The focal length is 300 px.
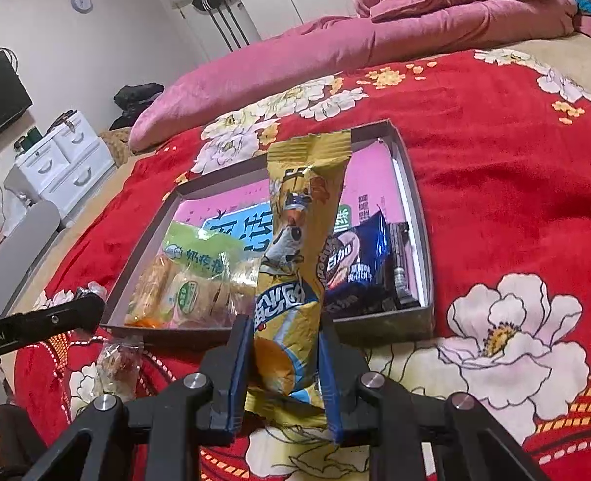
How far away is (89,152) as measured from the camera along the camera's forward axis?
1380 millimetres

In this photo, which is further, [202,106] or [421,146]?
[202,106]

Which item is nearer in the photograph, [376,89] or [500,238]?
[500,238]

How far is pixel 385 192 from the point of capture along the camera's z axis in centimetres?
25.9

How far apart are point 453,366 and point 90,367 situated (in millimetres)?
327

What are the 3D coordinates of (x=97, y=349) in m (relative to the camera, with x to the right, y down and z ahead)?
(-0.210, 0.115, 0.255)

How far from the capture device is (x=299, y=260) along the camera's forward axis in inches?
4.00

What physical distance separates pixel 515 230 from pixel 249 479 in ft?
0.800

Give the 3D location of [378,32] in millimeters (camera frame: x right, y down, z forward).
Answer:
(188, -461, 534)

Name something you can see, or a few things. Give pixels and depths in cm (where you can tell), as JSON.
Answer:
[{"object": "clear packet", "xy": [119, 363]}, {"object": "yellow snack packet", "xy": [296, 255], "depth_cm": 10.1}]

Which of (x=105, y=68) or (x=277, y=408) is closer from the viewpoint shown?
(x=277, y=408)

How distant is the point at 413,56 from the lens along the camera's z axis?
549mm

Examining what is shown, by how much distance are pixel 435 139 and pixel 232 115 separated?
461 millimetres

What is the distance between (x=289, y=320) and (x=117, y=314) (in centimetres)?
26.7

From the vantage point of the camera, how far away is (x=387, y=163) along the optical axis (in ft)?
0.919

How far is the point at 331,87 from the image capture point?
0.483 metres

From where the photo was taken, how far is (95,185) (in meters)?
1.407

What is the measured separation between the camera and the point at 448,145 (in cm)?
26.2
